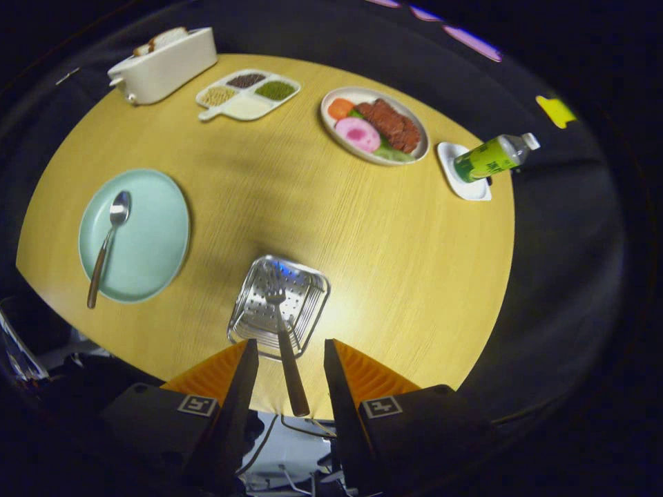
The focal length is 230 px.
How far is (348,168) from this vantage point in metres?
0.324

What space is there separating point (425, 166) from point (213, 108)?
0.386 m

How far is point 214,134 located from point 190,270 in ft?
0.829

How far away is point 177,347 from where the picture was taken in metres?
0.240

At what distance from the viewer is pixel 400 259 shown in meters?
0.325

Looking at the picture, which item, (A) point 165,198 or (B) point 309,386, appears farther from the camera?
(B) point 309,386

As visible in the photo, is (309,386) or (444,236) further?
(444,236)

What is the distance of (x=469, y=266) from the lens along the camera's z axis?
358 mm

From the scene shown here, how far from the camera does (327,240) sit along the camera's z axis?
30.3 cm

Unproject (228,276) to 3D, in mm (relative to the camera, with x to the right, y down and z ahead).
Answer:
(-132, 41, 270)

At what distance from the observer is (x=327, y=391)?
0.283 metres

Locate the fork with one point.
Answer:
[284, 324]

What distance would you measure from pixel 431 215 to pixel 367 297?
0.611 ft

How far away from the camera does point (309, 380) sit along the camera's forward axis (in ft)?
0.918

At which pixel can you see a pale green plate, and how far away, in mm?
[150,231], 244 mm

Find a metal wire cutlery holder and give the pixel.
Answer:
(311, 284)

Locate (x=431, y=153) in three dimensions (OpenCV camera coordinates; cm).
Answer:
(19.7, -20.6, 36.8)

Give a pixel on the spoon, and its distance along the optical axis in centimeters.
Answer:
(107, 243), 21.8 centimeters

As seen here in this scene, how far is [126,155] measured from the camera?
0.240 metres

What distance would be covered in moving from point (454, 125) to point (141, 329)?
786mm

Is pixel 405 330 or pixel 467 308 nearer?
pixel 405 330

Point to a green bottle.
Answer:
[491,157]
